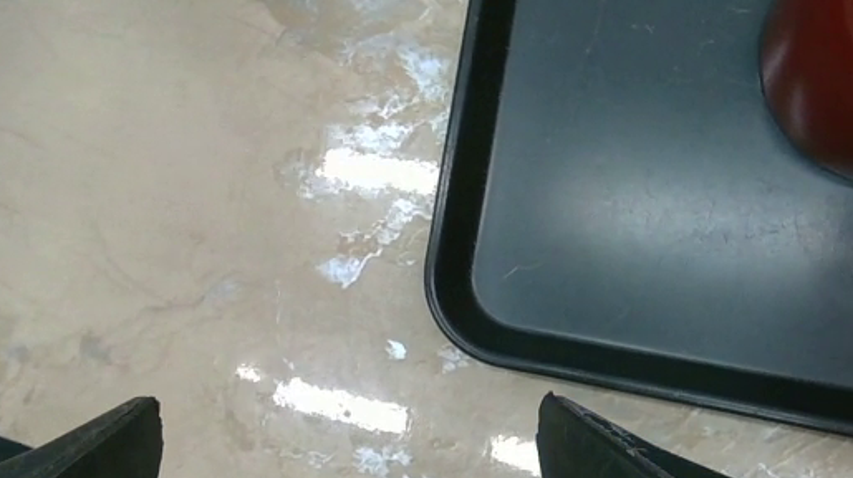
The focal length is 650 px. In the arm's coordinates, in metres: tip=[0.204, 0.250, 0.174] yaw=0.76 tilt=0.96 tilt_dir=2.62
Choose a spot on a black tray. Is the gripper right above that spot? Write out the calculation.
Black tray: at (635, 237)
Spot straight below the gripper: (483, 380)
Gap right in the image ≈ 0.065 m
Gap up in the image ≈ 0.061 m
Image right, in the arm's axes = (cos(yaw), sin(yaw)) = (cos(0.76), sin(0.76)) = (0.725, 0.689)
Image up, in the arm's axes = (-sin(yaw), cos(yaw)) = (-0.689, 0.725)
Move = gap right × image right + gap up × image up = 0.065 × (0.725, 0.689) + 0.061 × (-0.689, 0.725) = (0.005, 0.089) m
Target = tip + move = (0.204, 0.250) + (0.005, 0.089) = (0.209, 0.339) m
Length of the move = √(0.005² + 0.089²) = 0.089 m
Lined up (within 0.02 m)? 0.089 ≥ 0.02, so no
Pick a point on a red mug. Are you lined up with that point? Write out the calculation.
Red mug: at (815, 35)
Spot straight below the gripper: (483, 380)
Gap right in the image ≈ 0.121 m
Gap up in the image ≈ 0.121 m
Image right, in the arm's axes = (cos(yaw), sin(yaw)) = (cos(0.76), sin(0.76)) = (0.725, 0.689)
Image up, in the arm's axes = (-sin(yaw), cos(yaw)) = (-0.689, 0.725)
Move = gap right × image right + gap up × image up = 0.121 × (0.725, 0.689) + 0.121 × (-0.689, 0.725) = (0.004, 0.171) m
Target = tip + move = (0.204, 0.250) + (0.004, 0.171) = (0.208, 0.421) m
Length of the move = √(0.004² + 0.171²) = 0.171 m
Lined up (within 0.02 m)? 0.171 ≥ 0.02, so no
